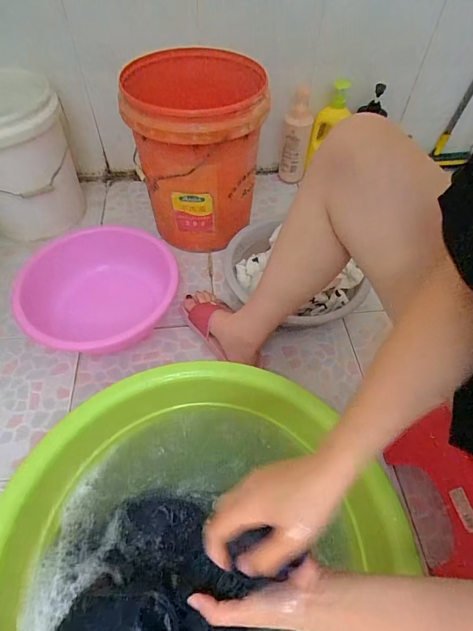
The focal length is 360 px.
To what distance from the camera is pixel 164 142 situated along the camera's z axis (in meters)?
0.671

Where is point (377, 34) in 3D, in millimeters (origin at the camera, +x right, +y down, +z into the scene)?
(342, -681, 875)

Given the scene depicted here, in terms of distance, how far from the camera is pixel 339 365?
758 millimetres

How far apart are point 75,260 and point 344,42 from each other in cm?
91.7

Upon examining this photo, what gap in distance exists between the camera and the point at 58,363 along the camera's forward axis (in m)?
0.737

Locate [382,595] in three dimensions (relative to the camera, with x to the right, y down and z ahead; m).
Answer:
(0.126, 0.243, 0.313)

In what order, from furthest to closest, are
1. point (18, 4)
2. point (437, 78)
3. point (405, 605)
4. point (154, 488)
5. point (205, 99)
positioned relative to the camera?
point (437, 78) → point (205, 99) → point (18, 4) → point (154, 488) → point (405, 605)

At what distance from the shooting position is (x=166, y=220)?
0.876m

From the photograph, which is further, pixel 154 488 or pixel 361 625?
pixel 154 488

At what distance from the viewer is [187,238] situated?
0.917 metres

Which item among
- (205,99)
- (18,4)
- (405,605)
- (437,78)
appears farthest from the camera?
(437,78)

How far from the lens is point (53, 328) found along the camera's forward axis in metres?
0.774

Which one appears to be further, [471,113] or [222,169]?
[471,113]

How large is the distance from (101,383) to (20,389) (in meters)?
0.155

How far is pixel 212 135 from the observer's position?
2.205ft

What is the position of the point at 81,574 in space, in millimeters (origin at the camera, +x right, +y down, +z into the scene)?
(-190, 316, 442)

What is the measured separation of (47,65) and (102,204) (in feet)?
1.108

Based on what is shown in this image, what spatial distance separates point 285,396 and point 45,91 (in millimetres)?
826

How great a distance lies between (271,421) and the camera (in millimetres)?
553

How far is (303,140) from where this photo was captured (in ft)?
3.418

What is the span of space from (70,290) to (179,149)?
39.2cm

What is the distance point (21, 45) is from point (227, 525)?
0.961 metres

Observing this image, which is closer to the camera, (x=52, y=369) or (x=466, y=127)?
(x=52, y=369)
